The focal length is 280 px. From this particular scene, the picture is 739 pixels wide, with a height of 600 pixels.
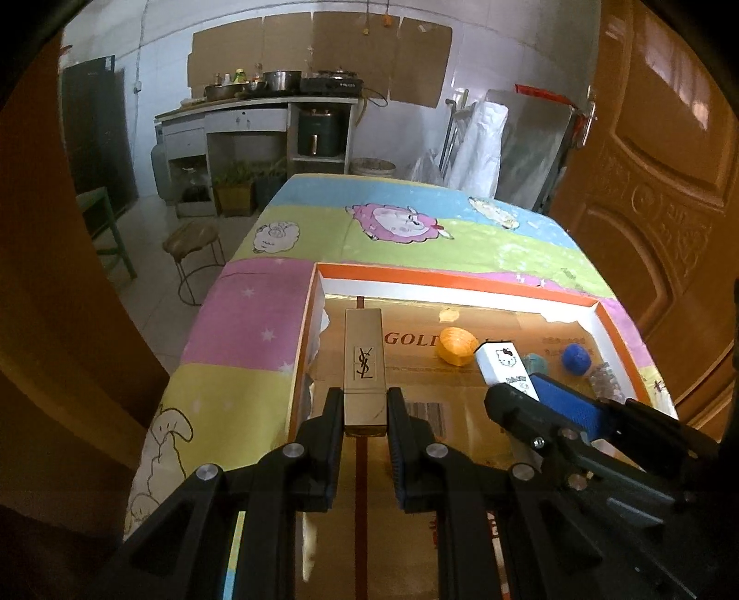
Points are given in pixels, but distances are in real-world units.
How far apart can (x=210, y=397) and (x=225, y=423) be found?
0.069ft

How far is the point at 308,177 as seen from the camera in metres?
0.432

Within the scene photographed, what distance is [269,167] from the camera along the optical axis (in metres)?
1.458

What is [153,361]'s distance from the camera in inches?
6.12

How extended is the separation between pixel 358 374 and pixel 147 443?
0.465 feet

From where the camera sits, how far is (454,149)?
1.265 meters

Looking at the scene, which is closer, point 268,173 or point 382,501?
point 382,501

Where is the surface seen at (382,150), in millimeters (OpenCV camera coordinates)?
(107, -1133, 1621)

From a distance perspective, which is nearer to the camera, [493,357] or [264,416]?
[493,357]

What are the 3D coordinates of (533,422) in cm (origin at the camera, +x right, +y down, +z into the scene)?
(6.6, 3.9, 9.4)

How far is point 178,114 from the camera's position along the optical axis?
0.983 m

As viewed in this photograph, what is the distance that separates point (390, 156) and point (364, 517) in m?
1.957

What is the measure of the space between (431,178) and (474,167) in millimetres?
235

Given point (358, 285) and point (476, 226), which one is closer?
point (358, 285)

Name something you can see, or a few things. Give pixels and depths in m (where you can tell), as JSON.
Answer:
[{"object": "wooden door", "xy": [656, 162]}, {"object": "orange-rimmed cardboard tray", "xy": [444, 277], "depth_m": 0.219}, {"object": "gold YSL box", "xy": [363, 365], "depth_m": 0.121}, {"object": "stool", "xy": [192, 240], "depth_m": 0.899}]

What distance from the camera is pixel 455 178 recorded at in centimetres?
123.5

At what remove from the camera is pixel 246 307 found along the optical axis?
0.695 feet

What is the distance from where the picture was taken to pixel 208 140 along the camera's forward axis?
1171mm
